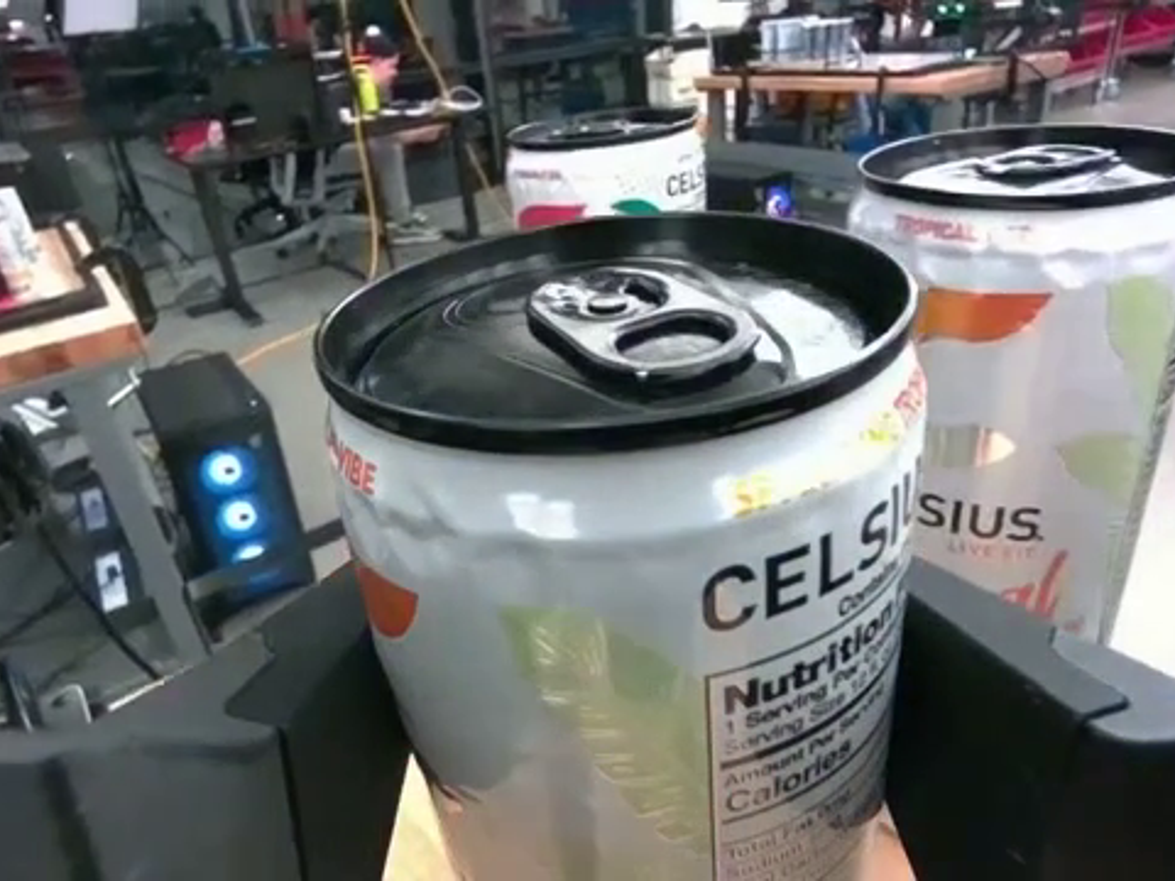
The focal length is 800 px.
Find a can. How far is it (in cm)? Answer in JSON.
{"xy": [635, 529], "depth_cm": 6.0}
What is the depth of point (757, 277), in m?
0.086
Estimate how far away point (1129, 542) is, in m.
0.148
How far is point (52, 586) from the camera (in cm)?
163.6
